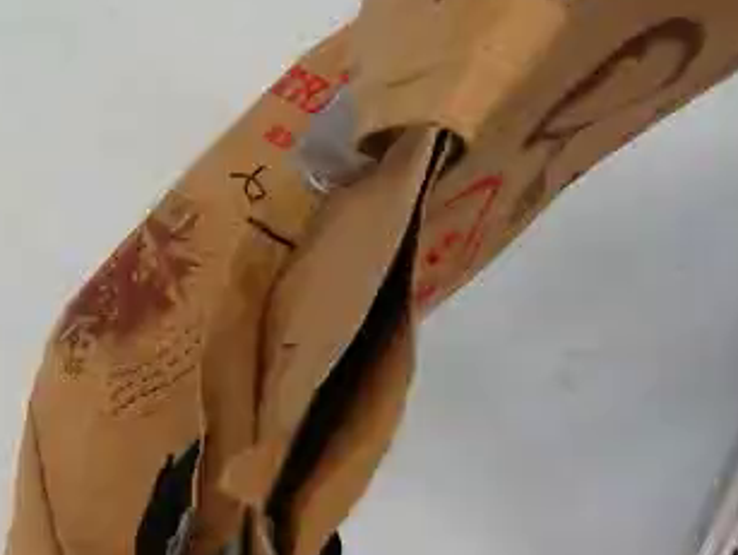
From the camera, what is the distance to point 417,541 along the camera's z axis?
73.6 centimetres

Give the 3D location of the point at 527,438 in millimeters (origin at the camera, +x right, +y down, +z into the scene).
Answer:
(179, 190, 707)

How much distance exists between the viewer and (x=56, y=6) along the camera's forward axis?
2.035 ft

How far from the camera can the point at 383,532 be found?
0.73 metres

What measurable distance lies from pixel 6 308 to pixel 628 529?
2.701ft

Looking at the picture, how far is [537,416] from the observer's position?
2.304 feet

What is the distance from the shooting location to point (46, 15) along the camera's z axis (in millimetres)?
622

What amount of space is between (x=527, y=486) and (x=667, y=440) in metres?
0.15

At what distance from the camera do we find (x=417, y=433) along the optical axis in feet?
2.32

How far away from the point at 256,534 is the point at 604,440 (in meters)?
0.68

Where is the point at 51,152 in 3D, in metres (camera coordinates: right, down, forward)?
(-0.380, -0.154, 0.649)

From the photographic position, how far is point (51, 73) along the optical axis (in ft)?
2.08

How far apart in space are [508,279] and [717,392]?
0.817 feet

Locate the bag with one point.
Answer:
(128, 311)

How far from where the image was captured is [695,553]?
729 millimetres
